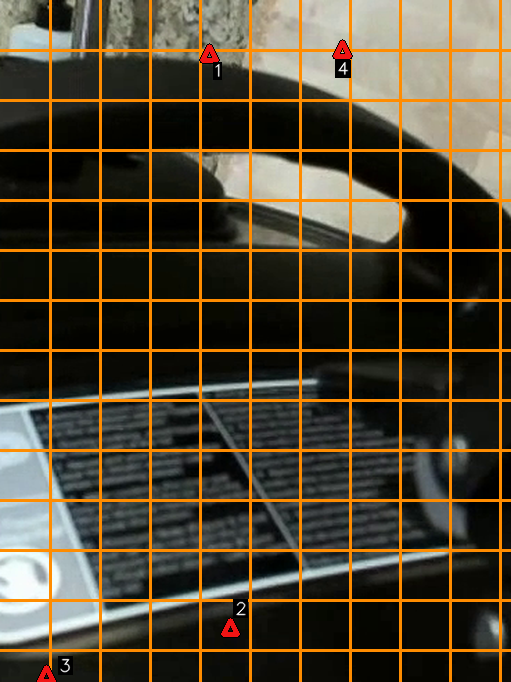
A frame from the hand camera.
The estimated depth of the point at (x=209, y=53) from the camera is 71 centimeters.
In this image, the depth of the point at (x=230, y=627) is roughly 14 centimeters.
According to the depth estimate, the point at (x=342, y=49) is 58 centimeters from the camera.
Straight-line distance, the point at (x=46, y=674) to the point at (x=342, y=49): 50 centimeters.
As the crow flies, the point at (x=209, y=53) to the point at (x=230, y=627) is 61 centimeters.
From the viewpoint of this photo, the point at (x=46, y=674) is 13 centimeters away.
